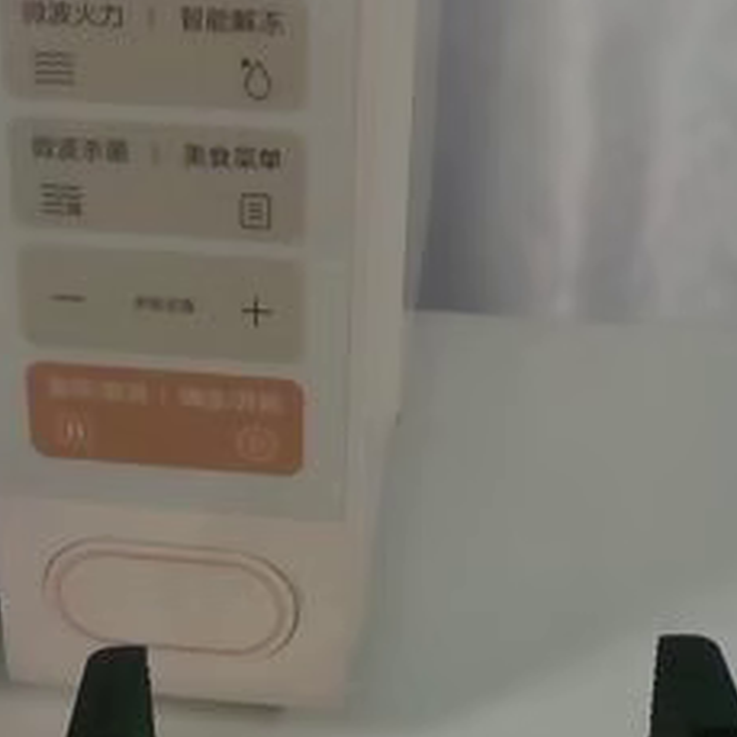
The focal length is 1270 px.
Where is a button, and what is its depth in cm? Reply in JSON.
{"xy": [175, 609], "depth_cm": 28.7}
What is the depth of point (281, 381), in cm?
26.2
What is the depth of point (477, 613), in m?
0.349
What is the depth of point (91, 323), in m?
0.261
